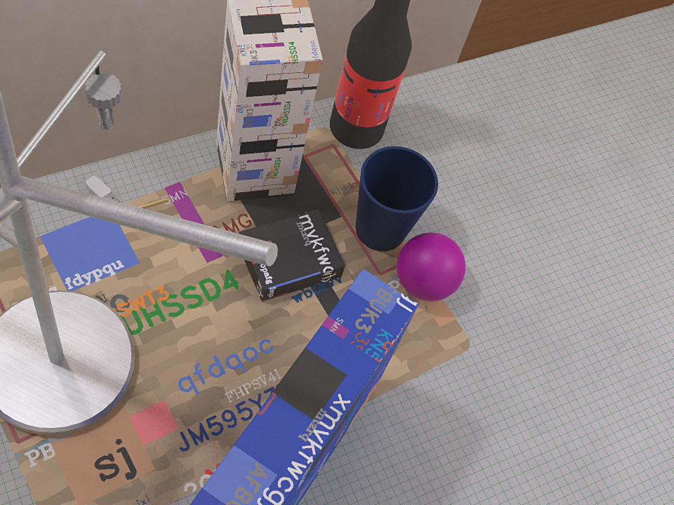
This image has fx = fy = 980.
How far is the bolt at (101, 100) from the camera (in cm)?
64.3
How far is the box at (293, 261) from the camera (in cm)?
98.0
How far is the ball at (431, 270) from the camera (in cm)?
92.3
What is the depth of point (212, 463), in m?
0.859
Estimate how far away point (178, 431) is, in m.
0.867
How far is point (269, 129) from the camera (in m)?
0.889
